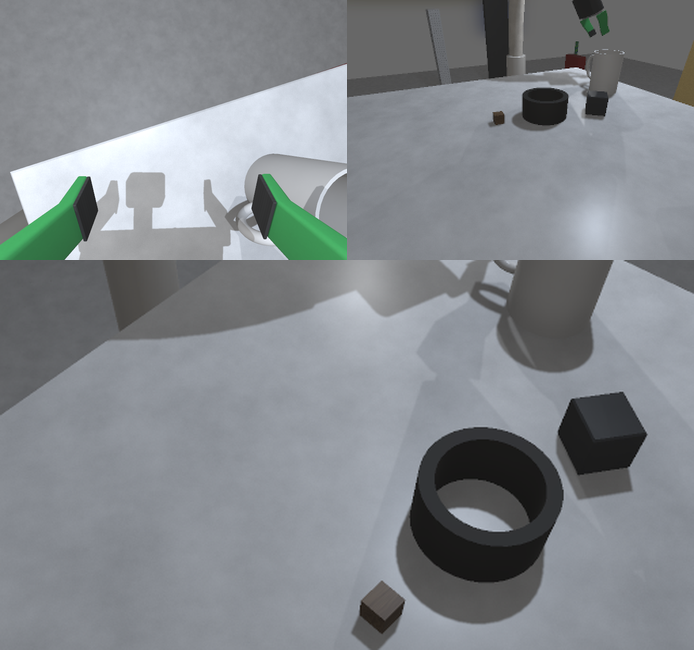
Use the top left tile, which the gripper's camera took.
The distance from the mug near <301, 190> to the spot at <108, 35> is 114.0 centimeters.
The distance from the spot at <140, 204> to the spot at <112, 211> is 3.1 centimeters.
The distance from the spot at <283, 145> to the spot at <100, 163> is 21.2 centimeters.
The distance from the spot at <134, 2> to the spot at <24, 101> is 71.0 centimeters.
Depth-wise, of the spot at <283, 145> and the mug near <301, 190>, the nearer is the mug near <301, 190>.
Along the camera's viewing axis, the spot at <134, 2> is 112.8 centimeters out.
